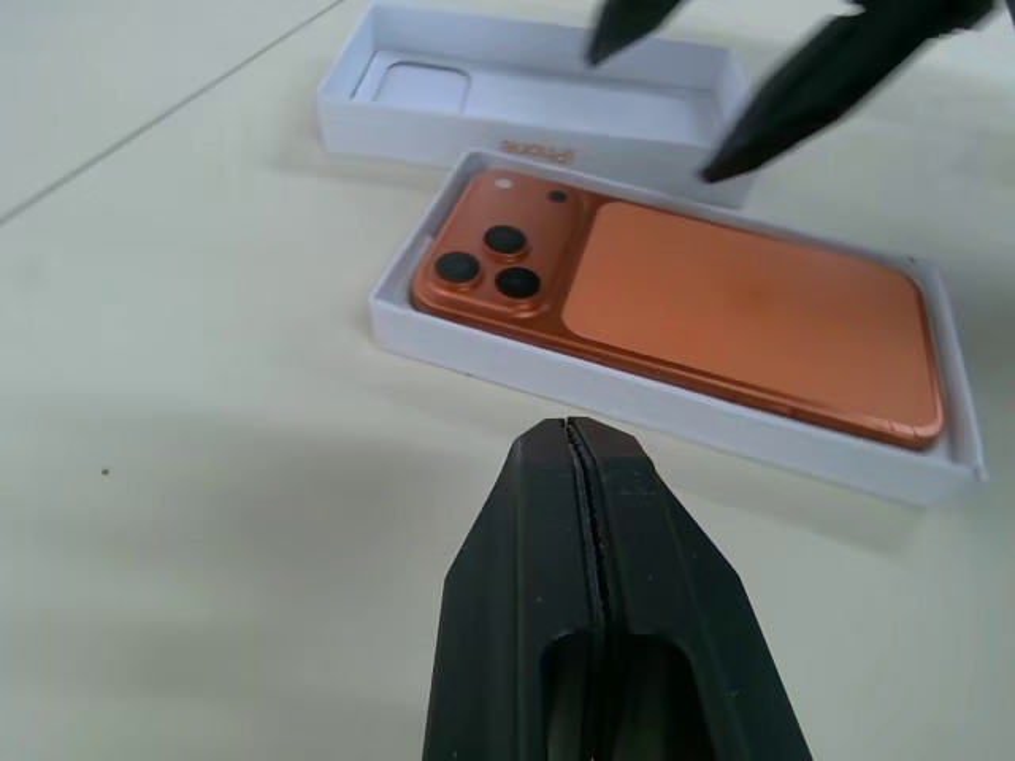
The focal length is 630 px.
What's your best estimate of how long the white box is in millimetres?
Around 175 mm.

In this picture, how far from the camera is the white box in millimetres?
Around 185 mm.

